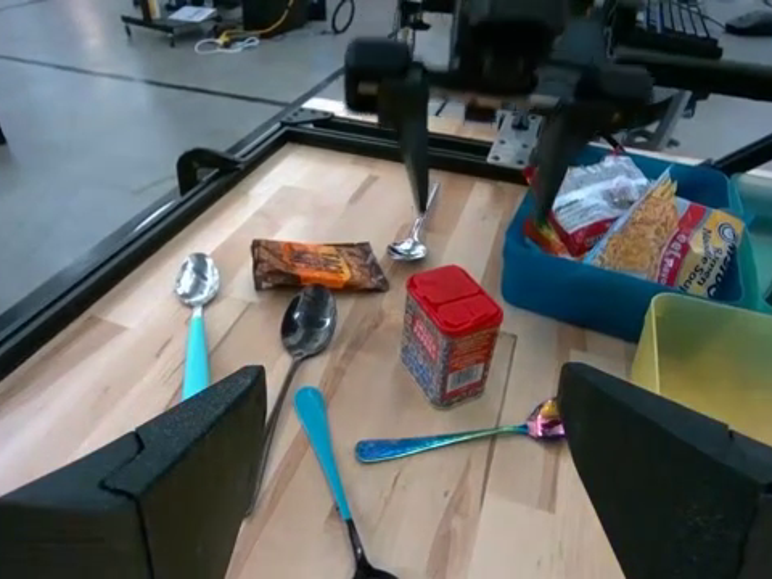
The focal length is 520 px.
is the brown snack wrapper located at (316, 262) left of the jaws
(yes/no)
Yes
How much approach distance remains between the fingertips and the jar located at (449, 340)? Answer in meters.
0.209 metres
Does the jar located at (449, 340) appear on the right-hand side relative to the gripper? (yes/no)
Yes
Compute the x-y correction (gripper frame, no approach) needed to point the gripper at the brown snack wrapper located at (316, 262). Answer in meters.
0.059 metres left, then 0.084 metres down
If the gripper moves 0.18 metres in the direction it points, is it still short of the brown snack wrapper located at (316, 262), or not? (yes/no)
Yes
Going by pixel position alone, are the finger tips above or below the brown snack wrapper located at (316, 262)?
Below
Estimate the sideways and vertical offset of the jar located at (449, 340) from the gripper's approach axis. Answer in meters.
0.042 metres right, then 0.087 metres down
